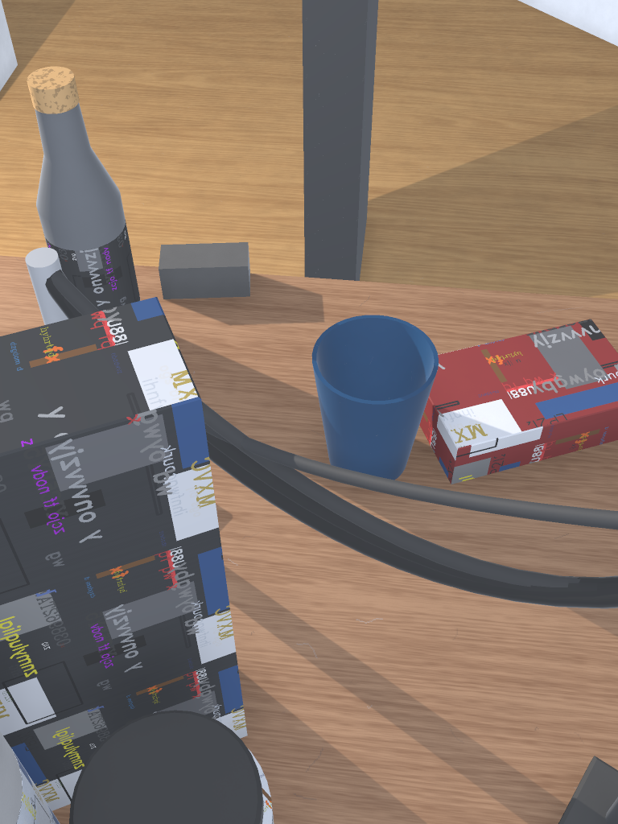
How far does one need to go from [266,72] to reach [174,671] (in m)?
2.564

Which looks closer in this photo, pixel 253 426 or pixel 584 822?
pixel 584 822

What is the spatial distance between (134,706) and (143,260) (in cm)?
178.7

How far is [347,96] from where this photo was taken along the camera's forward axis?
1546 mm

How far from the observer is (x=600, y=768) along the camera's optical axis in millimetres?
502

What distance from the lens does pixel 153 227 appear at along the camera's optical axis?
2224mm

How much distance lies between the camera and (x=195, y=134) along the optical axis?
2.503 m

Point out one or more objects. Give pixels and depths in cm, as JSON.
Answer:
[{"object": "cup", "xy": [372, 374], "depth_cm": 65.1}, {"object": "box", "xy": [522, 400], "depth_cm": 65.1}]

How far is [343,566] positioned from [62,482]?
32.1 cm

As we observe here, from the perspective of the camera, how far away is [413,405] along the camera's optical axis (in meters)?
0.580

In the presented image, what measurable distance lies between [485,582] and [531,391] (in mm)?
277

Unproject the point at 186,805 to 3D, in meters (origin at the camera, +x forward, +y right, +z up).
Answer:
(0.372, -0.051, -0.162)

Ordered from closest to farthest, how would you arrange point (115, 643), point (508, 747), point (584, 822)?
point (115, 643) < point (584, 822) < point (508, 747)

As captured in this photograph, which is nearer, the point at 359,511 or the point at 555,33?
the point at 359,511

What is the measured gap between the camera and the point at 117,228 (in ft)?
2.150

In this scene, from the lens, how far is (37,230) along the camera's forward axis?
221.7 centimetres

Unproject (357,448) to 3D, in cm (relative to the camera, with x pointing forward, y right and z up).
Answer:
(61.1, 3.3, -2.5)

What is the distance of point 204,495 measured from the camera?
1.151 feet
